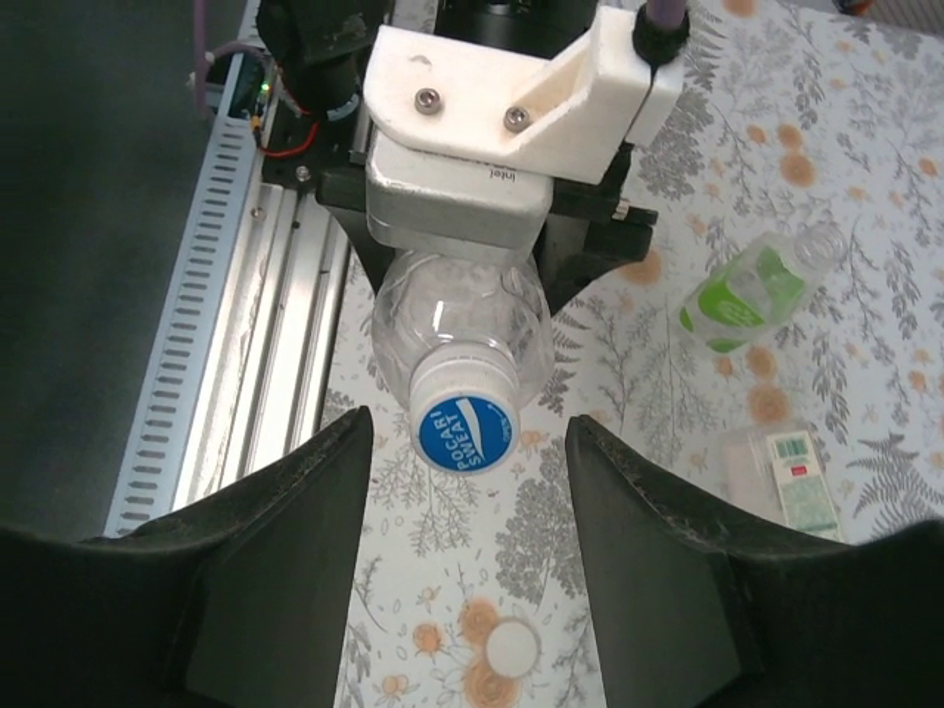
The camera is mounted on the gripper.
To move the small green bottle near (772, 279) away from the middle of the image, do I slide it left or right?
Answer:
Right
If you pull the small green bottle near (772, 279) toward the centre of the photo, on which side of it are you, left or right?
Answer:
Left
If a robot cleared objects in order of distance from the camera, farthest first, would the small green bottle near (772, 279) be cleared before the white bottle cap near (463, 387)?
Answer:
Yes
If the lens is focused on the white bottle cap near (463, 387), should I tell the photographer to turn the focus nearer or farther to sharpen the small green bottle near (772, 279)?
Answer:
Farther
